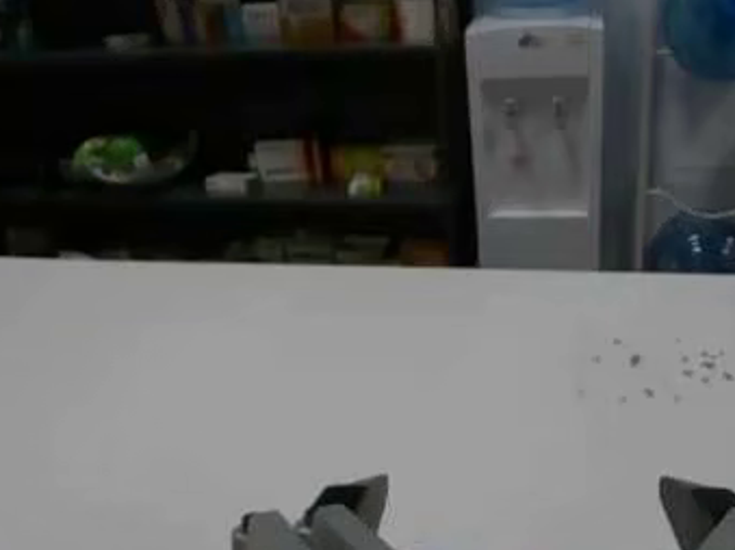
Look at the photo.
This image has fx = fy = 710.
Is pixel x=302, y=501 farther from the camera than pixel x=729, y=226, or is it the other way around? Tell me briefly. When pixel x=302, y=501 and pixel x=729, y=226 are compared by camera distance, the farther is pixel x=729, y=226.
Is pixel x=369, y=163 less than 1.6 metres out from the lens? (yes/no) No
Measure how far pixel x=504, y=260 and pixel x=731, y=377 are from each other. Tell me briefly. Measured in 3D, the distance from pixel x=504, y=260 to pixel x=731, y=377 is 1.28 metres.
